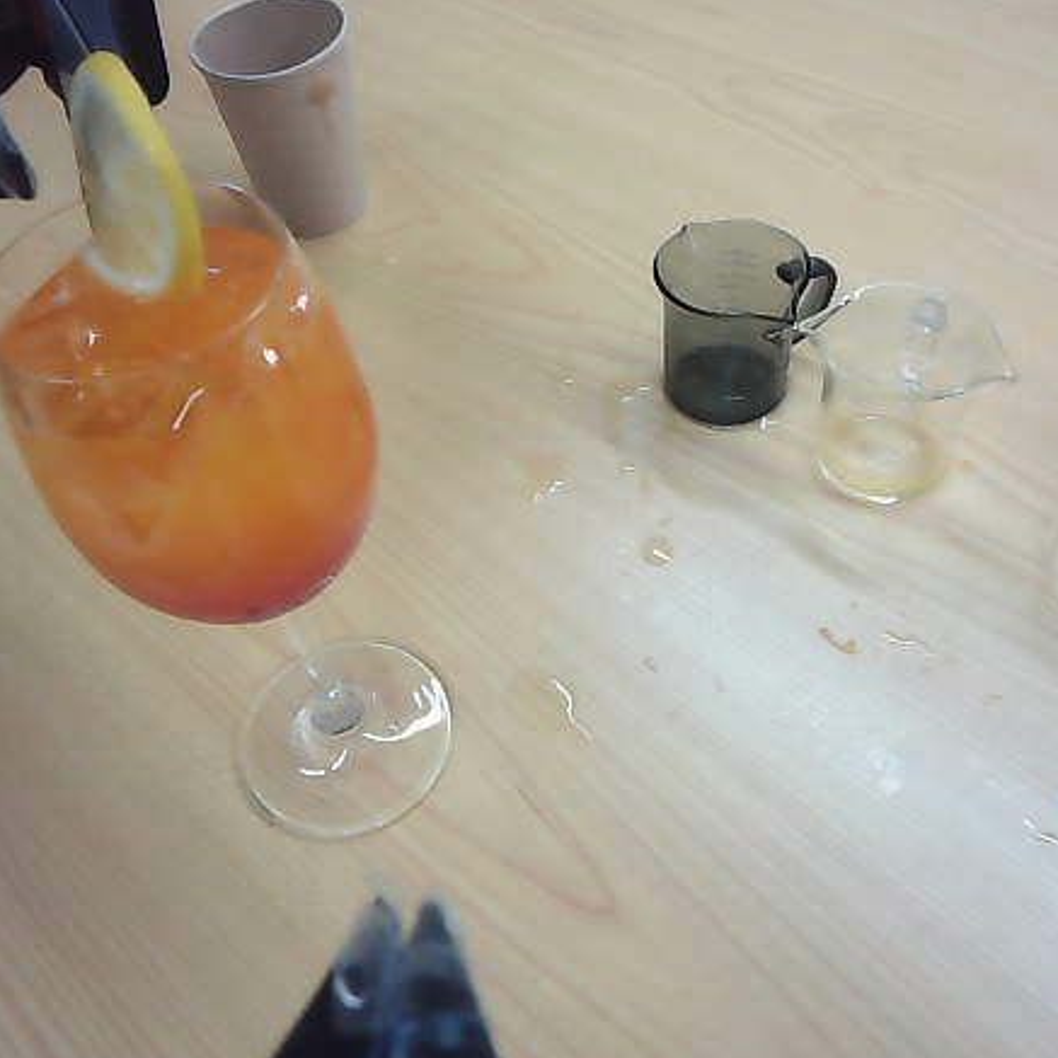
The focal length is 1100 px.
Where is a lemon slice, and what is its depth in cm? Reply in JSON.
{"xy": [146, 250], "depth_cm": 23.4}
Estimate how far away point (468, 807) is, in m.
0.355
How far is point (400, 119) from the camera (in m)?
0.623
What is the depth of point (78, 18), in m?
0.242
